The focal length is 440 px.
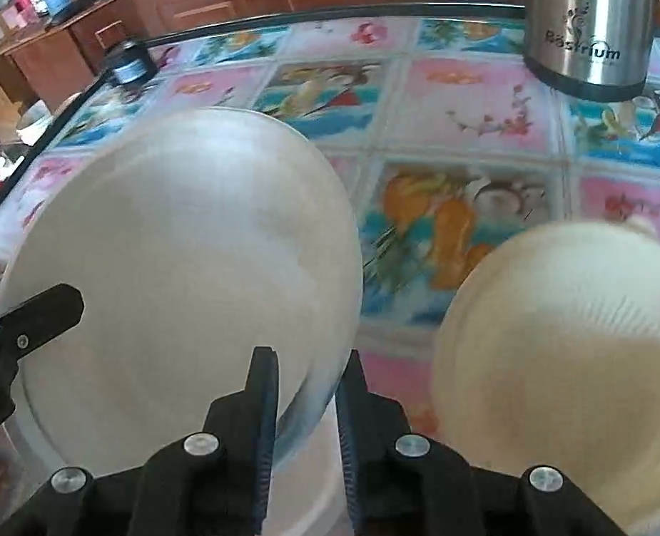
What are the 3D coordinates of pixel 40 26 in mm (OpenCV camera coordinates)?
(-1053, -880, 1175)

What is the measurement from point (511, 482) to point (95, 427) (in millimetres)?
150

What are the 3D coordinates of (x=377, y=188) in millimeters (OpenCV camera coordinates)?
(32, -54, 297)

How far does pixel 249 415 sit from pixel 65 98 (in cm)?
176.4

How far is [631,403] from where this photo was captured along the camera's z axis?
0.576 ft

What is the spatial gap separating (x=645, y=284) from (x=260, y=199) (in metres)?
0.184

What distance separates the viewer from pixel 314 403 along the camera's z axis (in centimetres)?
10.8

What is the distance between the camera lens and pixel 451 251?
0.836ft

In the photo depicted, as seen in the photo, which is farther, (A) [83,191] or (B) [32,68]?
(B) [32,68]

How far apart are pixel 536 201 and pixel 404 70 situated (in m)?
0.192

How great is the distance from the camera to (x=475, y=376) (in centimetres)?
18.5

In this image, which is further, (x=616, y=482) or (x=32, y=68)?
(x=32, y=68)

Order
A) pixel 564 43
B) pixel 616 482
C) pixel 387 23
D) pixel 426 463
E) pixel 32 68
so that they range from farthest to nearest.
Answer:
pixel 32 68
pixel 387 23
pixel 564 43
pixel 616 482
pixel 426 463

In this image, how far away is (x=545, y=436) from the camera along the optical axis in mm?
181

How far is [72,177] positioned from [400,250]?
0.184 meters

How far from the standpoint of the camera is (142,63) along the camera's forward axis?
1.577 feet

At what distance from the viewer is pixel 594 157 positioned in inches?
10.67

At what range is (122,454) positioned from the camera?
0.147 metres

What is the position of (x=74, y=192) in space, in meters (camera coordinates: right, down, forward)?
(-0.110, -0.032, 0.166)

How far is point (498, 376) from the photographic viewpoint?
0.201 meters

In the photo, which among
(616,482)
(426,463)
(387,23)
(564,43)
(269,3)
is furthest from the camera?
(269,3)

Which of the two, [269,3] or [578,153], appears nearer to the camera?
[578,153]

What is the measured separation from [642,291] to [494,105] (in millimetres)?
206
